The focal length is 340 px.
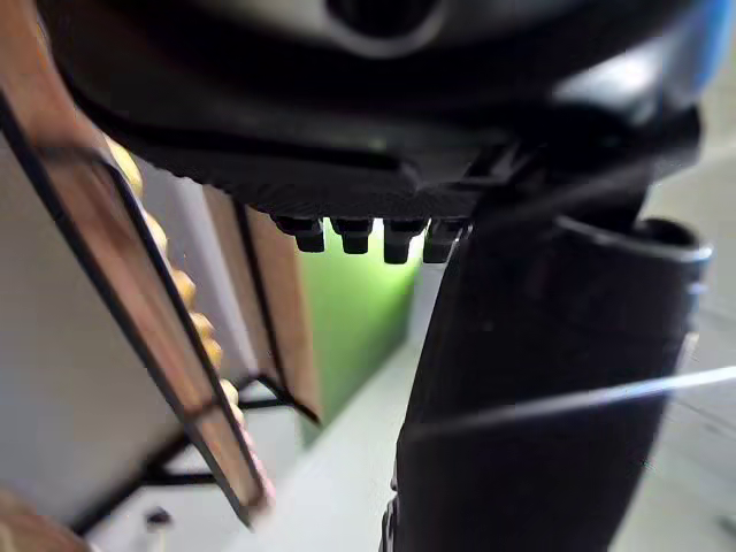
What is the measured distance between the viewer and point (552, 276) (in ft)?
0.150

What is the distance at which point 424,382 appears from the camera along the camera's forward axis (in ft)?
0.203

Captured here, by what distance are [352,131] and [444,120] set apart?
0.012 metres

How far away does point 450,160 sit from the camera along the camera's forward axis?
50 millimetres

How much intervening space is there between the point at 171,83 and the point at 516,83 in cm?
4.2

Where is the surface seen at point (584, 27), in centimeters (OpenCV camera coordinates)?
(2.2, -3.0, 3.8)

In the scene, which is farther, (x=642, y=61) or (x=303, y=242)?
(x=303, y=242)

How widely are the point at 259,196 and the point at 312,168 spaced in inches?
0.69

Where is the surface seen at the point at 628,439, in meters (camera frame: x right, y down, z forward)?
(0.034, 0.019, 0.047)

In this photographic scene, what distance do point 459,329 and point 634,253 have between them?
25 mm

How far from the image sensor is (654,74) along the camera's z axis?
39mm

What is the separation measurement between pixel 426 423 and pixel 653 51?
0.060 metres

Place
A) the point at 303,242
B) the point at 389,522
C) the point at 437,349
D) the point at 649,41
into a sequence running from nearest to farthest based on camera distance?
1. the point at 649,41
2. the point at 437,349
3. the point at 389,522
4. the point at 303,242

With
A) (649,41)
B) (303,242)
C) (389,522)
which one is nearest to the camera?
(649,41)

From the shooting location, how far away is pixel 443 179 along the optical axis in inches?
2.07

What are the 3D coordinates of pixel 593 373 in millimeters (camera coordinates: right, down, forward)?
(28, 10, 46)

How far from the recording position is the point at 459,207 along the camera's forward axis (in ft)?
0.204

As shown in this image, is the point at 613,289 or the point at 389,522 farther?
the point at 389,522

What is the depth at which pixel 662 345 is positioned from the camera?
0.043m

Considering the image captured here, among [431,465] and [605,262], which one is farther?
[431,465]

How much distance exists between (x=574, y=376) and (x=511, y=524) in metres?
0.027

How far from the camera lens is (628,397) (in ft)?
0.151

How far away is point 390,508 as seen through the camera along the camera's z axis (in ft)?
0.313
